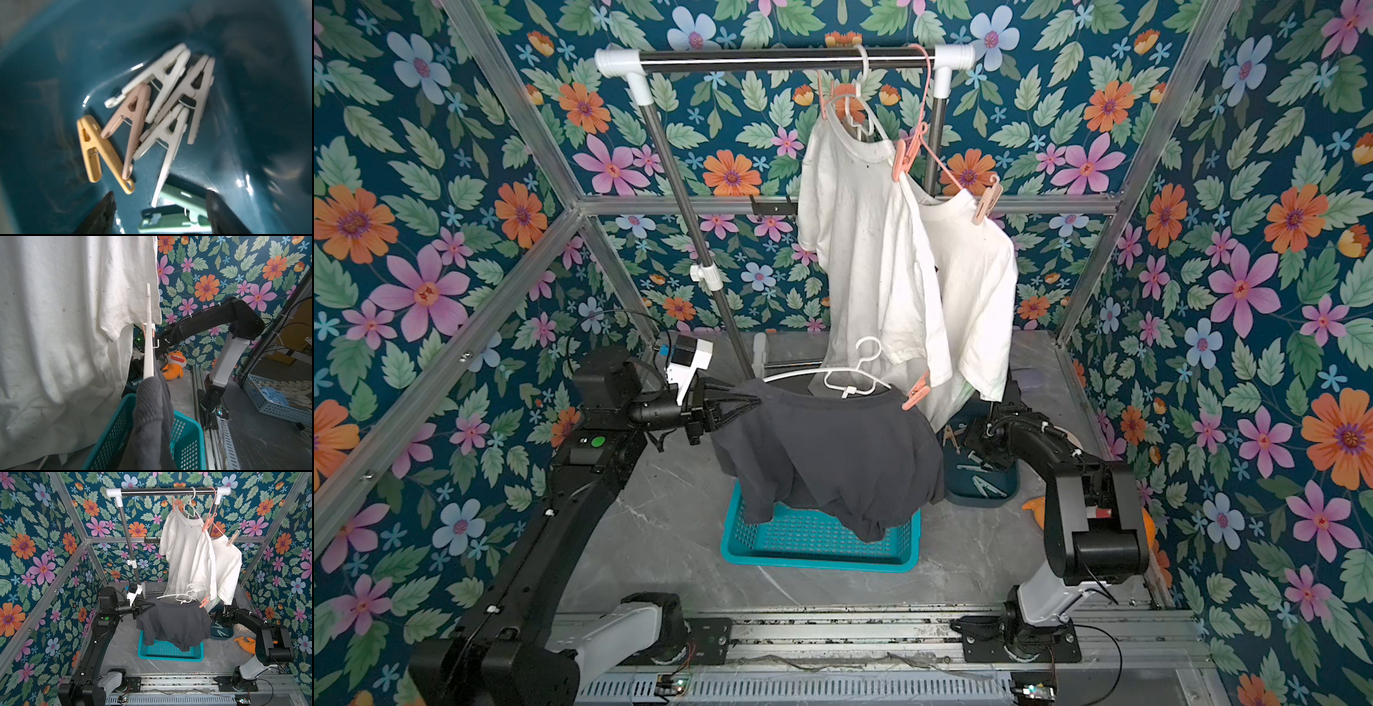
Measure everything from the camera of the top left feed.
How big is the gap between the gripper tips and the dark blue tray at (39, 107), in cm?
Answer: About 10.9 cm straight-line.
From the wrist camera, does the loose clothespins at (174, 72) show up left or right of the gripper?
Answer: Going by the photo, right.
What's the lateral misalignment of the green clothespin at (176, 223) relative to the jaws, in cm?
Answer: 1.5 cm right, roughly.
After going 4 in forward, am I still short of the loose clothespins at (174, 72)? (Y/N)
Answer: N
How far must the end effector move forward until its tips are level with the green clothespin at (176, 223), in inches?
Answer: 0.3 in or so.
